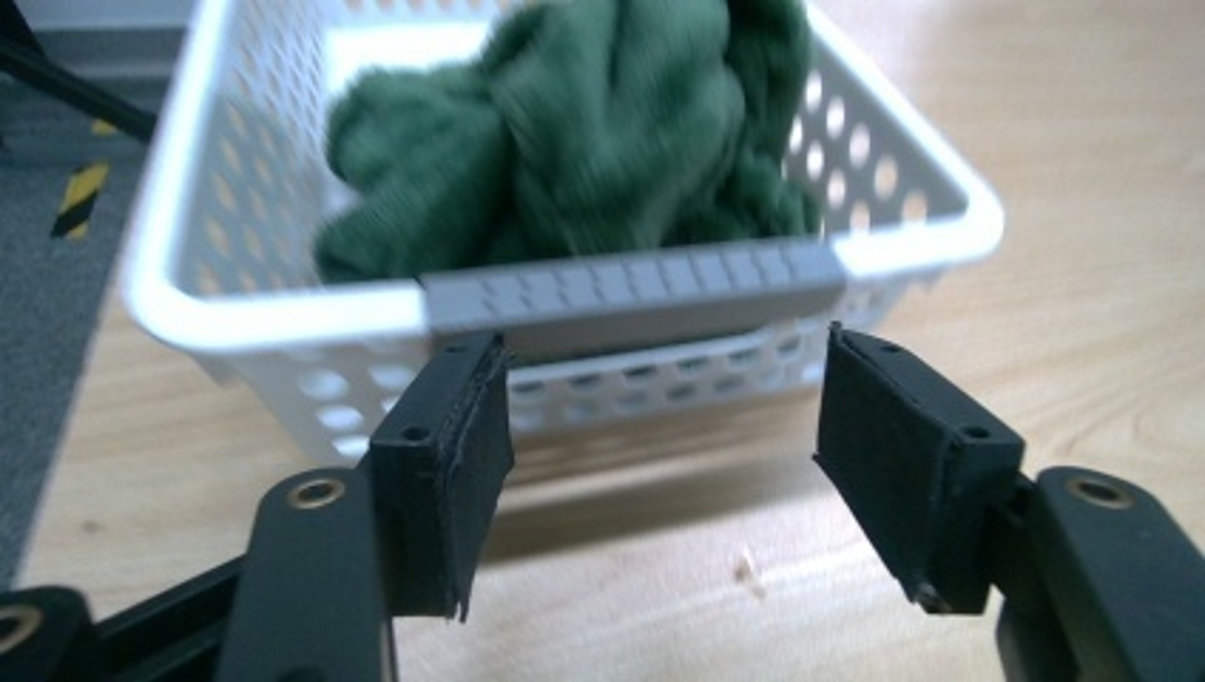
[INFO] true width of the grey handle strip seen at [635, 282]: 18 mm
[INFO] the grey handle strip seen at [635, 282] z-depth: 114 mm
[INFO] the grey handle strip seen at [635, 282] estimated length: 80 mm
